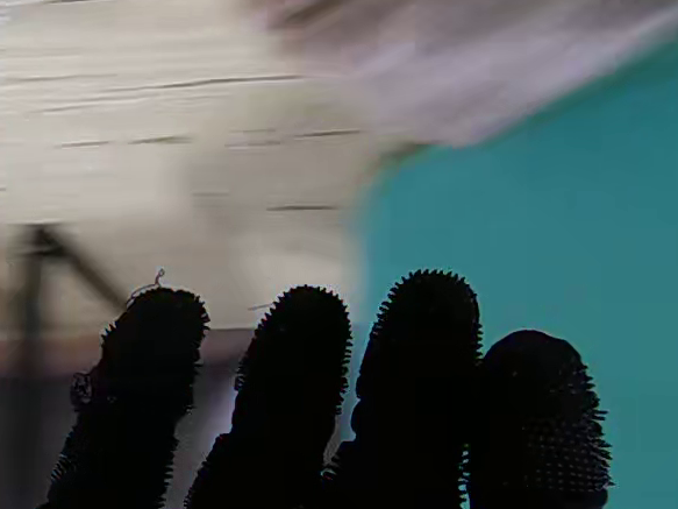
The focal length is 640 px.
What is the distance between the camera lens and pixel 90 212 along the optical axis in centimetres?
28.7

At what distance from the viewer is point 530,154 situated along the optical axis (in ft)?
0.743

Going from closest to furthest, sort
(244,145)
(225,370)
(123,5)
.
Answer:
1. (123,5)
2. (244,145)
3. (225,370)

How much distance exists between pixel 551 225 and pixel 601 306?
2.9 cm

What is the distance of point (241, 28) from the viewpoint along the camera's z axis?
18.0cm

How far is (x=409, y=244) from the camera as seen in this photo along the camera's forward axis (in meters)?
0.252

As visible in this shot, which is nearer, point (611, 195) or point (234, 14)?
point (234, 14)

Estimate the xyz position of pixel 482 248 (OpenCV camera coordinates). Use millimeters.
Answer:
(45, -1, 231)

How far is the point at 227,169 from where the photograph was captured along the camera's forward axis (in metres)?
0.259

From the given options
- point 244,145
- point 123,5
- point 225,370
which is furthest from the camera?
point 225,370

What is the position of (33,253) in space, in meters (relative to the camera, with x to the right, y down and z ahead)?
(-0.170, -0.002, 0.331)

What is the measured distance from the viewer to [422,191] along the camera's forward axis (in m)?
0.252

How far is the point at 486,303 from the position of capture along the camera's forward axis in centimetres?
22.6

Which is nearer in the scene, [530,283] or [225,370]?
[530,283]

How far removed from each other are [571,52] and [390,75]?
5.0 centimetres

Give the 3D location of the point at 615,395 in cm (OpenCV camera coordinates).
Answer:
(7.3, 3.9, 19.5)

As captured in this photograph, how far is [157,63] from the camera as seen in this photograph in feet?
0.621

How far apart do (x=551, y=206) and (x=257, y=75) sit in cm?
9.9

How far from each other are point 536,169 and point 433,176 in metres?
0.037

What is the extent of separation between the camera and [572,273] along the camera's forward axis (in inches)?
8.25

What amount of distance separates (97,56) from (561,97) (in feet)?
0.466

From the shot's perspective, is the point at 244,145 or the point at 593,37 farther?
the point at 244,145

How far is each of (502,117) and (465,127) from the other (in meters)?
0.011
